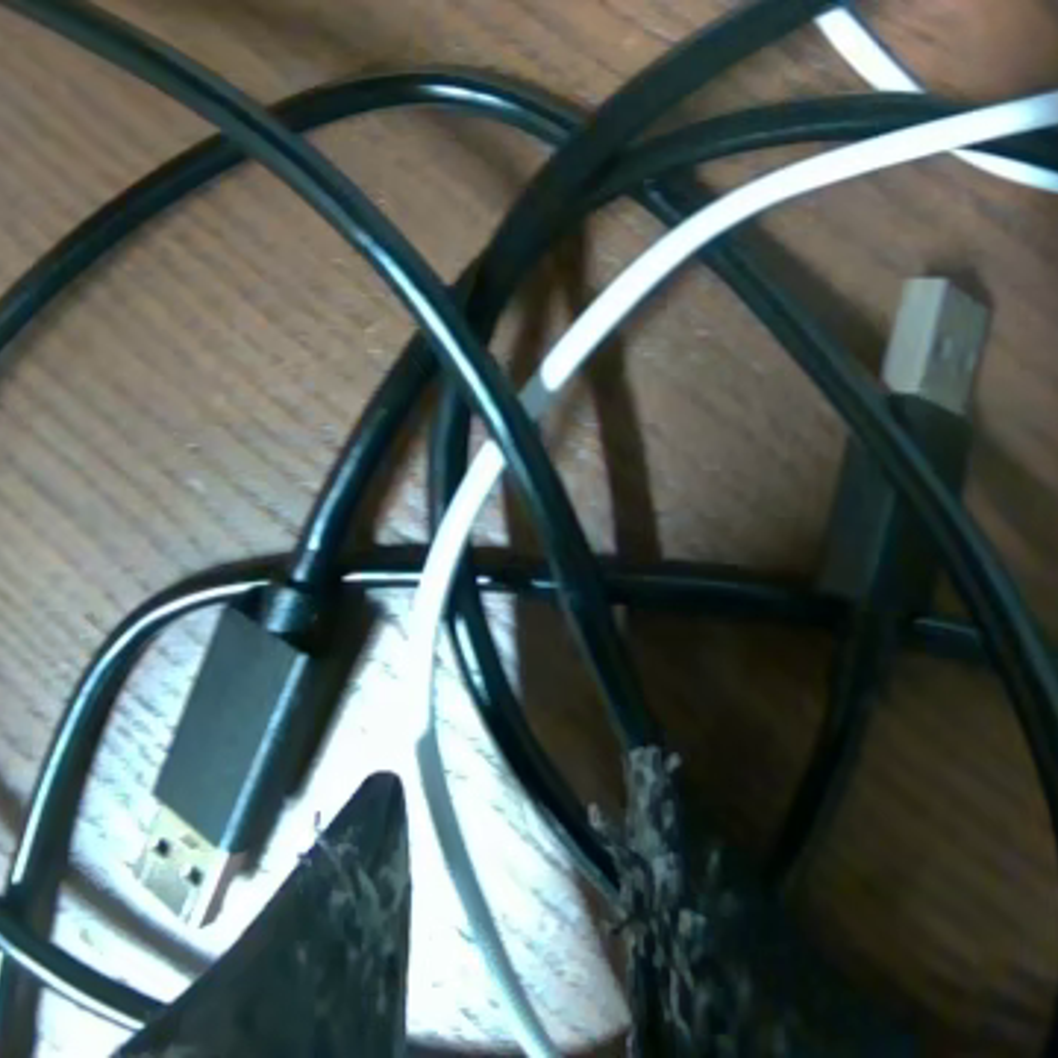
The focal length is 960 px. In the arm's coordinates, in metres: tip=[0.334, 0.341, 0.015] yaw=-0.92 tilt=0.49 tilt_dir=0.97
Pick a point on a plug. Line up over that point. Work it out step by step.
Plug: pixel (251, 721)
Going straight down, the gripper lands at: (522, 817)
Gap right in the picture: about -0.031 m
Gap up in the picture: about 0.012 m
Picture right, in the arm's axes = (cos(yaw), sin(yaw)) = (cos(-0.92), sin(-0.92)) = (0.606, -0.796)
Picture up, in the arm's axes = (-sin(yaw), cos(yaw)) = (0.796, 0.606)
Move = gap right * picture right + gap up * picture up = -0.031 * (0.606, -0.796) + 0.012 * (0.796, 0.606) = (-0.009, 0.032) m
New position = tip + move = (0.334, 0.341) + (-0.009, 0.032) = (0.325, 0.373) m
Distance to move = sqrt((-0.009)^2 + 0.032^2) = 0.033 m
Lined up before moving (within 0.02 m)? 0.033 >= 0.02, so no
